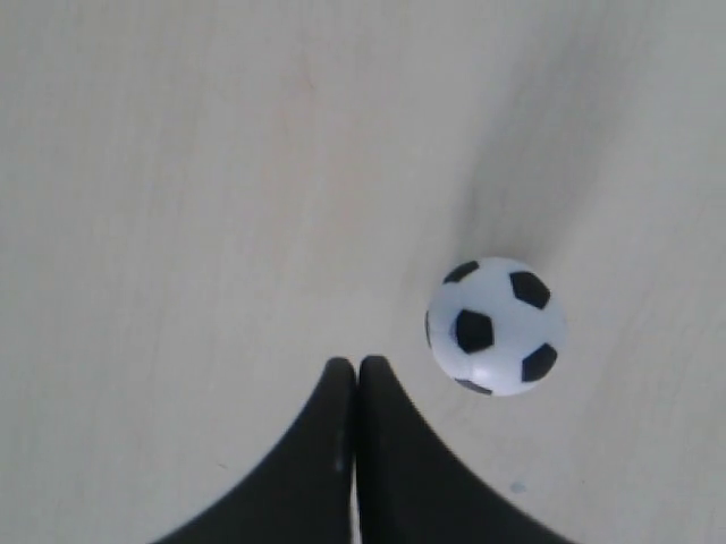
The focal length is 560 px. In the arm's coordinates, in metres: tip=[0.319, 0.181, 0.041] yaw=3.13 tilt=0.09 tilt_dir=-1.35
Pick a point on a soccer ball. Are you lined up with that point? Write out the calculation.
Soccer ball: at (495, 320)
Going straight down, the gripper lands at: (360, 318)
Gap right in the picture ~ 0.030 m
Gap up in the picture ~ 0.014 m
Picture right, in the arm's axes = (cos(yaw), sin(yaw)) = (cos(3.13), sin(3.13)) = (-1.000, 0.012)
Picture up, in the arm's axes = (-sin(yaw), cos(yaw)) = (-0.012, -1.000)
Move = gap right * picture right + gap up * picture up = 0.030 * (-1.000, 0.012) + 0.014 * (-0.012, -1.000) = (-0.030, -0.014) m
Goal = tip + move = (0.319, 0.181) + (-0.030, -0.014) = (0.289, 0.167) m
Distance to move = sqrt((-0.030)**2 + (-0.014)**2) = 0.033 m
Lined up (within 0.02 m)? 0.033 >= 0.02, so no
